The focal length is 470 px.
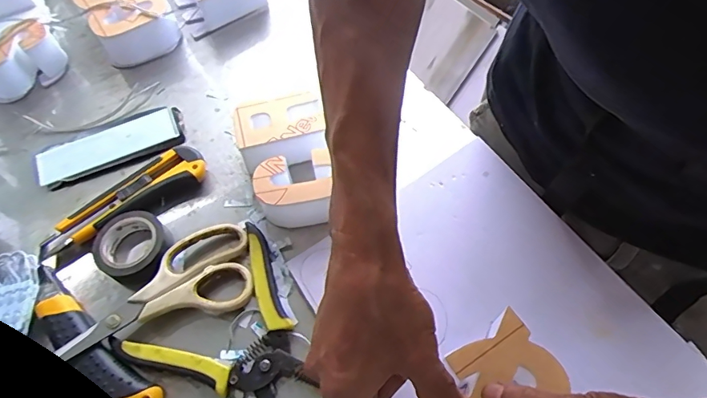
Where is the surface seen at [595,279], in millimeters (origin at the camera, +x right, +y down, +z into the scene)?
(196, 65, 377)

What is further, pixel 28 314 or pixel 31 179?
pixel 31 179

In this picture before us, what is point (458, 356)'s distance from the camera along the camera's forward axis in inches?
12.27

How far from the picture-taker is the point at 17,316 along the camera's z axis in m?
0.370

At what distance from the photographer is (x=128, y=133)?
47.2 centimetres

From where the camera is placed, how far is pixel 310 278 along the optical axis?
0.388m

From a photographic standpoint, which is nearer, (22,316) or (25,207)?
(22,316)

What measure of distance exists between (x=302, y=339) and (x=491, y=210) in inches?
7.70

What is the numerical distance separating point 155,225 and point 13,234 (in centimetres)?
14.4

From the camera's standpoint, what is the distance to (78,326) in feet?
1.189

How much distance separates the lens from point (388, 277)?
0.840ft

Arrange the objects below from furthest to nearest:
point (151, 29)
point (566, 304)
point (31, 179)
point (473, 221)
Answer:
point (151, 29), point (31, 179), point (473, 221), point (566, 304)

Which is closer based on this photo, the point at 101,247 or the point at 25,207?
the point at 101,247

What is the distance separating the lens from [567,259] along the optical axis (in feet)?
1.273

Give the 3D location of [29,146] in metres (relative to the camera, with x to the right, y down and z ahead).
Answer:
(-0.335, -0.054, 0.481)

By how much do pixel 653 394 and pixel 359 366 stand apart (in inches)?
8.68

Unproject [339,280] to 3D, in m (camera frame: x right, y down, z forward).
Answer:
(-0.008, 0.046, 0.265)

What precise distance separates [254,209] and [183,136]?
122mm

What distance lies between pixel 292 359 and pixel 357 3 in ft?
0.829

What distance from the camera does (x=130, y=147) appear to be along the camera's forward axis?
466 millimetres

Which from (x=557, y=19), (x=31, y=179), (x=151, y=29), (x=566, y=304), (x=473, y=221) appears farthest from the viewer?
(x=151, y=29)

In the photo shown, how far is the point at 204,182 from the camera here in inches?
17.56

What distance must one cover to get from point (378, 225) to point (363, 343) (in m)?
0.065
